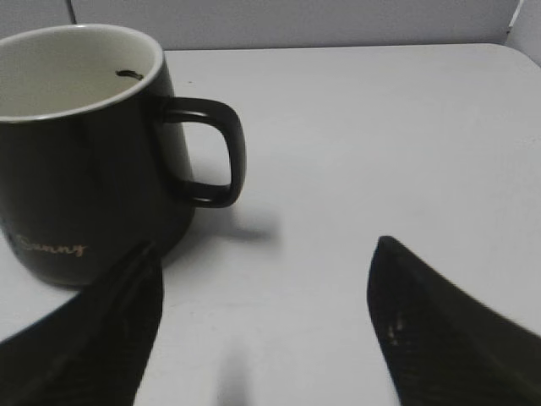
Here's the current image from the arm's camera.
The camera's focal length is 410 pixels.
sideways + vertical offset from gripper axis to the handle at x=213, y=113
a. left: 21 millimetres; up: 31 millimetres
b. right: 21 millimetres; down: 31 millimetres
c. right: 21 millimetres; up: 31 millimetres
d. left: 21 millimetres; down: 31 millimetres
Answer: a. left: 21 millimetres; up: 31 millimetres
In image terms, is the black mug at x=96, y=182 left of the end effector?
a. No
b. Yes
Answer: b. Yes
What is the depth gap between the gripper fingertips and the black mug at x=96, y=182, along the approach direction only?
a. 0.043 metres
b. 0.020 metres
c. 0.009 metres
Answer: a. 0.043 metres
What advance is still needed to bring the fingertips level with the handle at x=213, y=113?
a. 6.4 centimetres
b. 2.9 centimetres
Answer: a. 6.4 centimetres
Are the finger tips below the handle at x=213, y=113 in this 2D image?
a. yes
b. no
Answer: a. yes
